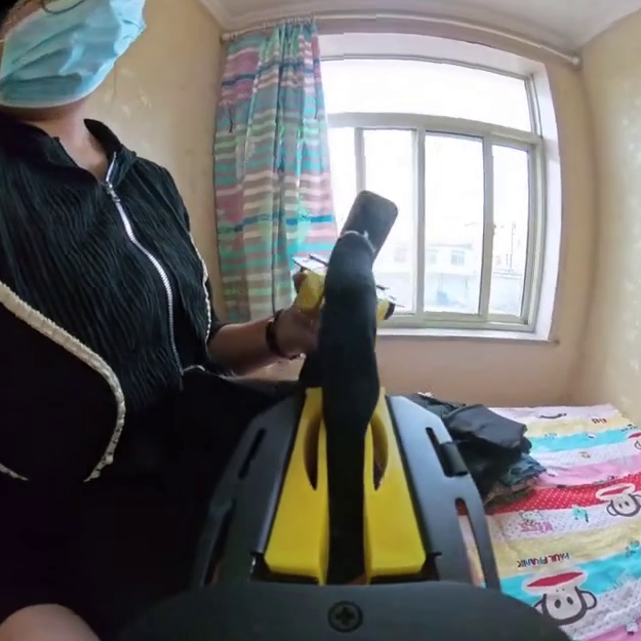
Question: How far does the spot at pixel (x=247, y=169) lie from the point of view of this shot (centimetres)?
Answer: Approximately 160.4 cm.

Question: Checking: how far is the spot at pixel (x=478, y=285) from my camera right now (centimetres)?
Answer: I'd estimate 187.3 cm.

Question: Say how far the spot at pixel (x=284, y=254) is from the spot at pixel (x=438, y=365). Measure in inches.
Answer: About 47.0 in.

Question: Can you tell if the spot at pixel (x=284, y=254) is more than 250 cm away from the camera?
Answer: no

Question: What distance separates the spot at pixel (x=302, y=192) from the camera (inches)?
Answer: It's about 66.8 in away.

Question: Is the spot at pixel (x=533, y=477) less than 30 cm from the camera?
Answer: no

